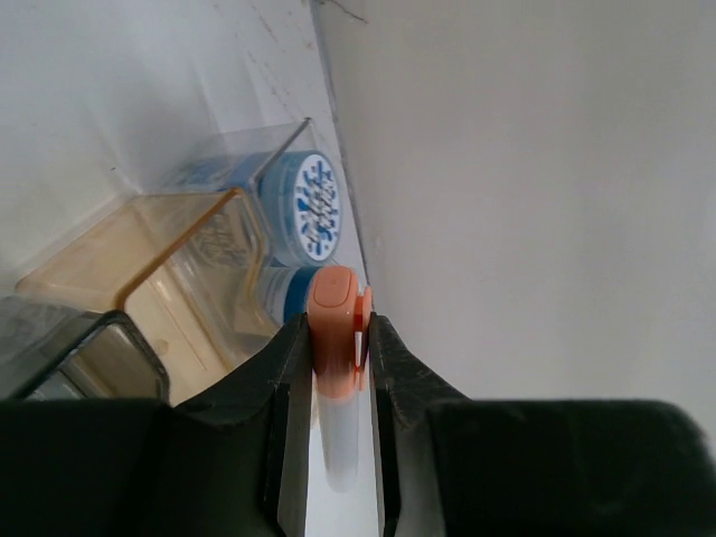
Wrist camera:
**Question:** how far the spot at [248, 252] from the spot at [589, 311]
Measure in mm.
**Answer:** around 381mm

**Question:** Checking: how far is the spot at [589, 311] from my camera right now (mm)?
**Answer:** around 458mm

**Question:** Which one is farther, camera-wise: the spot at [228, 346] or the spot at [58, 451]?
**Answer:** the spot at [228, 346]

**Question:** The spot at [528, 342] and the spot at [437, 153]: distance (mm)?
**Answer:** around 248mm

